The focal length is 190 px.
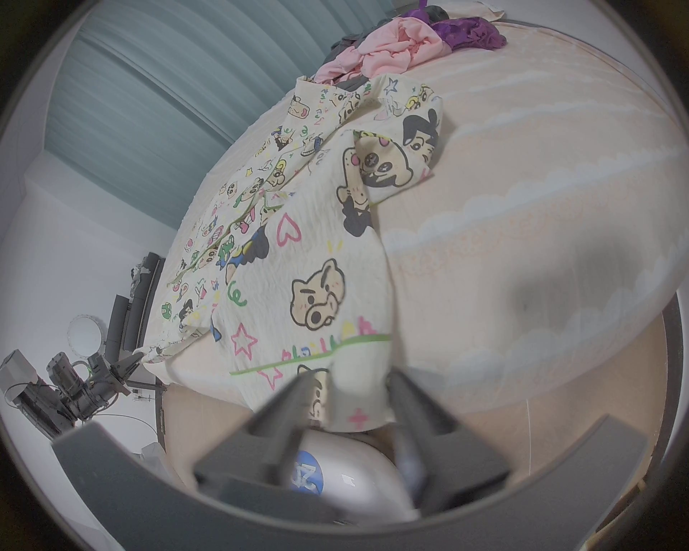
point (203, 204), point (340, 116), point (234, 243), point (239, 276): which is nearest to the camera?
point (239, 276)

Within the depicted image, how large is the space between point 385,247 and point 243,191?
0.326 m

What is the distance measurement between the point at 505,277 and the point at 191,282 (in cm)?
41.9

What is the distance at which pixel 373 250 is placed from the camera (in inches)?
4.26

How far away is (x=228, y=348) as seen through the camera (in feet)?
0.432

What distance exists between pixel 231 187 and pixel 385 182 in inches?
15.29

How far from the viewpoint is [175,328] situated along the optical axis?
0.825 feet

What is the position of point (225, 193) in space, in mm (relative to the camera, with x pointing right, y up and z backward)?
(-279, 196, -373)

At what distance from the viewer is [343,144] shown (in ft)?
0.361

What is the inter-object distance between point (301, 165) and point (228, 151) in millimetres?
1267

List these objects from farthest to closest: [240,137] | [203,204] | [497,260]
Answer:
[240,137] > [203,204] > [497,260]

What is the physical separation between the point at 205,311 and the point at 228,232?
0.125 meters

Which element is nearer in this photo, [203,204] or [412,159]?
[412,159]

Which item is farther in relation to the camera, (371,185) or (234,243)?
(234,243)

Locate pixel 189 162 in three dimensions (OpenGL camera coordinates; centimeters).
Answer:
(-146.9, 108.4, -127.5)

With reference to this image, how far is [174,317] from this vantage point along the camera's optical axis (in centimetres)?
27.4

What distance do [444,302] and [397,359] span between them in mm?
36

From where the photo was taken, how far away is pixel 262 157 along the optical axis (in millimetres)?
317

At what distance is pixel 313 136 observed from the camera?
0.738 ft

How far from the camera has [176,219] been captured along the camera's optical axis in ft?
5.993

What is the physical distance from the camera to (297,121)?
0.269 m

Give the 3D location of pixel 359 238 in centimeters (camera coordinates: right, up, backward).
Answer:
(1.0, 2.3, -11.4)

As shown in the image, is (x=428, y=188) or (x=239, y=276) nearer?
(x=428, y=188)
